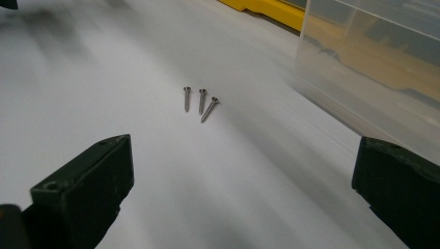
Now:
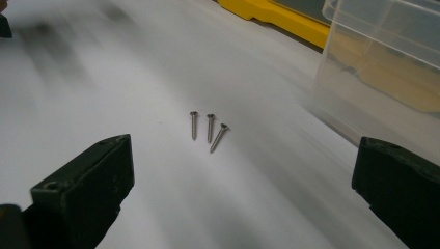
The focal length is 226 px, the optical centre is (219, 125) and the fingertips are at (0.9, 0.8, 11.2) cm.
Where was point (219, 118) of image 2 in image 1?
[210, 94]
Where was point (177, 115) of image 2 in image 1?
[172, 91]
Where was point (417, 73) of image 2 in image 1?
[390, 53]
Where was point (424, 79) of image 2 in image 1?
[397, 58]
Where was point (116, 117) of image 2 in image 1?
[115, 94]
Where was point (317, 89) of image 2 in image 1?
[297, 68]
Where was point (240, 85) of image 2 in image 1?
[230, 66]
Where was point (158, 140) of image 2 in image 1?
[153, 112]
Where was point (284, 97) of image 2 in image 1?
[271, 76]
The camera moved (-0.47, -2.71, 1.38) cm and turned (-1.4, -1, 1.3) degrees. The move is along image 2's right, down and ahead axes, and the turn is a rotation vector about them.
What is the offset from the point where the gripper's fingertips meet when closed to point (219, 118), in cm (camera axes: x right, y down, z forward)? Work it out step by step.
Same point in image 1: (210, 94)
Lens distortion: small
Without the rotation = (210, 94) rotated by (1.4, 1, -1.3) degrees = (213, 89)
Disparity in y = 89 − 118 = -29 px
Pixels from centre = 89 − 125 = -36 px
Depth = (focal length × move down − pixels from centre × move ahead) / disparity = (226 × (-2.71) − (-36) × 1.38) / (-29) = (-612.46 − (-49.68)) / (-29) = -562.78 / (-29) = 19.4 cm
Right of the camera = (x − centre x) × depth / focal length = (219 − 219) × 19.4 / 226 = 0.0 cm
Down from the camera = (y − centre y) × depth / focal length = (118 − 125) × 19.4 / 226 = -0.6 cm
Offset = (right, down, depth) − fingertips = (0.0, -0.6, 19.4) − (0.9, 0.8, 11.2) = (-0.9, -1.4, 8.2) cm
Between the fingers? no
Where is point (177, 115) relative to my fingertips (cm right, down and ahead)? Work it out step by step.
Same point in image 1: (172, 91)
Lens distortion: small
Without the rotation = (172, 91) rotated by (1.4, 1, -1.3) degrees = (175, 86)
Disparity in y = 86 − 115 = -29 px
Pixels from centre = 86 − 125 = -39 px
Depth = (focal length × move down − pixels from centre × move ahead) / disparity = (226 × (-2.71) − (-39) × 1.38) / (-29) = (-612.46 − (-53.82)) / (-29) = -558.64 / (-29) = 19.3 cm
Right of the camera = (x − centre x) × depth / focal length = (177 − 219) × 19.3 / 226 = -3.6 cm
Down from the camera = (y − centre y) × depth / focal length = (115 − 125) × 19.3 / 226 = -0.9 cm
Offset = (right, down, depth) − fingertips = (-3.6, -0.9, 19.3) − (0.9, 0.8, 11.2) = (-4.5, -1.7, 8.1) cm
Between the fingers? no
